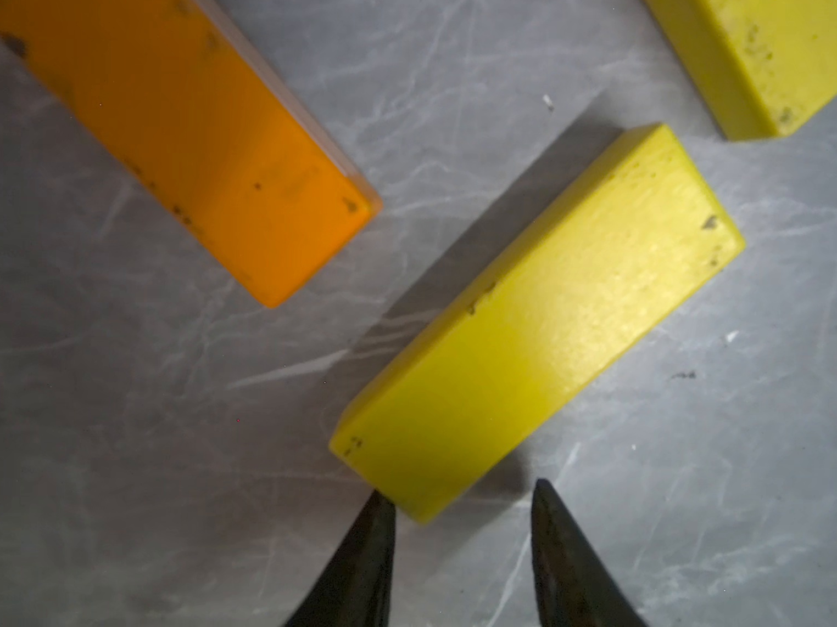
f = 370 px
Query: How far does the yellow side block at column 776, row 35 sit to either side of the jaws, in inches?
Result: 2.1in right, roughly.
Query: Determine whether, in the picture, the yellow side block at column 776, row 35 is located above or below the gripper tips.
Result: In the picture, the yellow side block at column 776, row 35 is above the gripper tips.
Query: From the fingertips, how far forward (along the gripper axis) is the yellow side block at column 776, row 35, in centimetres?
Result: 1.1cm forward.
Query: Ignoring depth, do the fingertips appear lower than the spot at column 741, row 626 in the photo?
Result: No.
